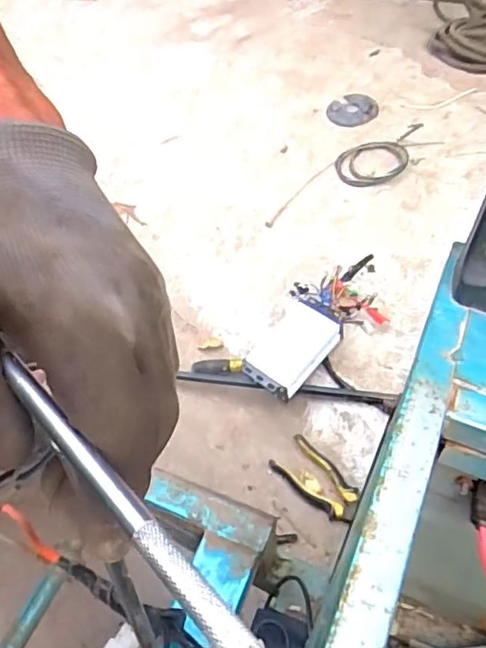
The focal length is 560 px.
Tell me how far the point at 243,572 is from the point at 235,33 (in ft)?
5.433

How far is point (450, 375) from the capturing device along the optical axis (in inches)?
10.75

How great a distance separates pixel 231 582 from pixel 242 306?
2.162 ft

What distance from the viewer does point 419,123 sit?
1.273 m

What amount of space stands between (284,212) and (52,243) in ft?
3.411

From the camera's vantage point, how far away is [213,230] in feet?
3.774

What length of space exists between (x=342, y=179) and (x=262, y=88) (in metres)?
0.380

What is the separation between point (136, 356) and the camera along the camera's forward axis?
0.591ft

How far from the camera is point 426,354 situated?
0.282 m

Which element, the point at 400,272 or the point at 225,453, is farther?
the point at 400,272

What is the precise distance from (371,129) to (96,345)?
126.0 centimetres

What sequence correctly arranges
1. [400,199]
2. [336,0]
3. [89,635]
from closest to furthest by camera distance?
1. [89,635]
2. [400,199]
3. [336,0]

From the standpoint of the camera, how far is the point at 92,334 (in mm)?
168

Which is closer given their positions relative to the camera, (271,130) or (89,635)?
(89,635)

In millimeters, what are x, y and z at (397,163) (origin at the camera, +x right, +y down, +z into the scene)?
(320, -334, 1180)

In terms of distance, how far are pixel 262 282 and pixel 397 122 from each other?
53.6 cm

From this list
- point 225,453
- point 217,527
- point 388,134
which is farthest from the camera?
point 388,134

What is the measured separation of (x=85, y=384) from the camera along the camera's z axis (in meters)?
0.169

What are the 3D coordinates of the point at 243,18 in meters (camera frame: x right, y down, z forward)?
(0.001, -0.942, 1.731)

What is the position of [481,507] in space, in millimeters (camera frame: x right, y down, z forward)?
(126, 98, 303)

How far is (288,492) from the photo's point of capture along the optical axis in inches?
34.03

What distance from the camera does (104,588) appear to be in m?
0.464

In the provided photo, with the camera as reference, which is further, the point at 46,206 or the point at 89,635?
the point at 89,635
